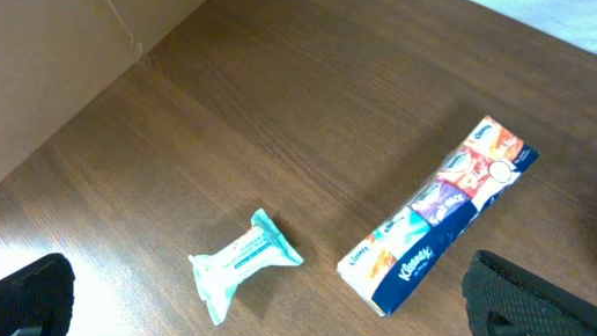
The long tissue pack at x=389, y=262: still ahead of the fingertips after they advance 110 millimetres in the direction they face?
yes

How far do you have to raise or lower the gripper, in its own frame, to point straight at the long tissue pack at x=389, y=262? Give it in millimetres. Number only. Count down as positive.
222

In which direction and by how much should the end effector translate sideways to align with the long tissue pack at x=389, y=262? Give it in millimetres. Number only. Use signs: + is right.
114

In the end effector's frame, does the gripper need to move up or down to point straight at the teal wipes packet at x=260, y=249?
down

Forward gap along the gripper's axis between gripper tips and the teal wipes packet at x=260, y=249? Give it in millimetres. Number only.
266

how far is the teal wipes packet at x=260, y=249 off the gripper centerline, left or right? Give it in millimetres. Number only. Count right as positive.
-26

